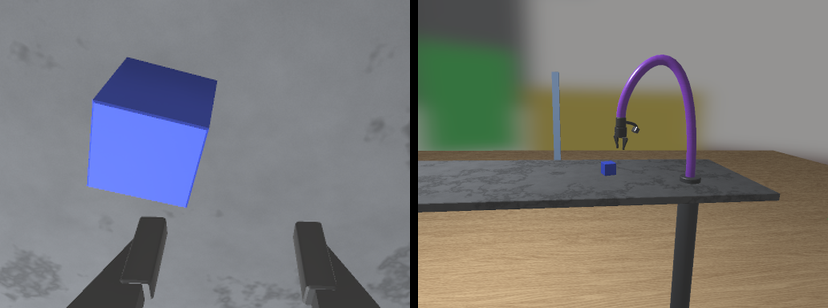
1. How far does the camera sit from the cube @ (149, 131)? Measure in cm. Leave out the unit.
16.5
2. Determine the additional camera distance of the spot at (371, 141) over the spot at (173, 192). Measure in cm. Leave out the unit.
3.1
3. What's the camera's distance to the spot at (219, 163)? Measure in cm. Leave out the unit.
24.1
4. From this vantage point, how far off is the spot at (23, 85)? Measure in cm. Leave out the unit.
22.0
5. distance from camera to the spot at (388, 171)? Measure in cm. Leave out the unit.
23.1
